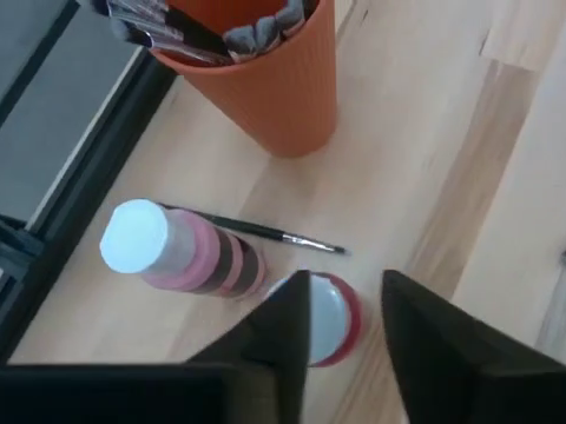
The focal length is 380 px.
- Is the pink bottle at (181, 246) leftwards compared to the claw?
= Yes
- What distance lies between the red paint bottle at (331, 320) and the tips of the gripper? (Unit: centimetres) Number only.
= 1.3
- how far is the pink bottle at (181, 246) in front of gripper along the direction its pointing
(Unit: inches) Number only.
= 1.1
